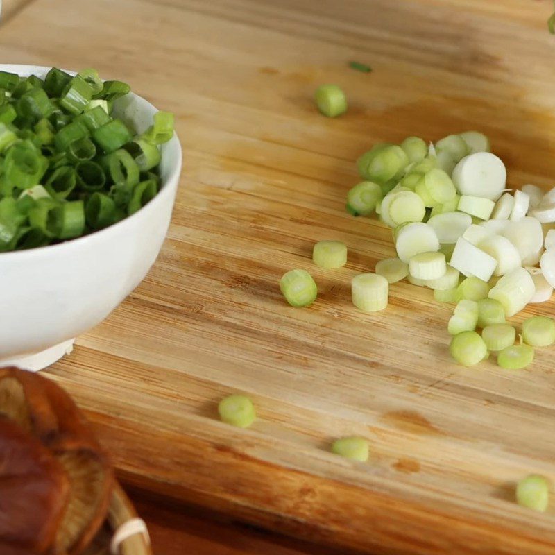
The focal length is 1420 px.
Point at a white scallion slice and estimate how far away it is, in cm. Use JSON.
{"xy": [481, 175], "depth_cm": 41.5}
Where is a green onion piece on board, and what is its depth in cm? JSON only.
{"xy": [352, 448], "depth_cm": 34.0}
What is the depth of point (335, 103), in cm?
46.5
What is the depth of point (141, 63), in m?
0.493
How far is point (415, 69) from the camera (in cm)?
50.7
